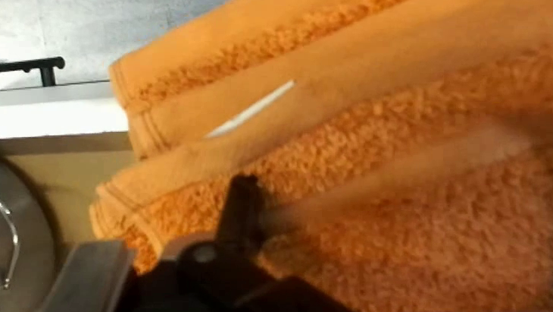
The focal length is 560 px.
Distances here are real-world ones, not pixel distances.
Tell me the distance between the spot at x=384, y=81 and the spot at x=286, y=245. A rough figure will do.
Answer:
Approximately 5 cm.
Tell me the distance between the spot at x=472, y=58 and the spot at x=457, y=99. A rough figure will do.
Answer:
Approximately 1 cm.
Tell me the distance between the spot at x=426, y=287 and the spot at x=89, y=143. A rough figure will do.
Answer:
Approximately 21 cm.
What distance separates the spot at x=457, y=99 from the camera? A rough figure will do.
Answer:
Approximately 12 cm.
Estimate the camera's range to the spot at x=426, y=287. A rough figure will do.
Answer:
Approximately 13 cm.
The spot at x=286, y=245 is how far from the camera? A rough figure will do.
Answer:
Approximately 14 cm.
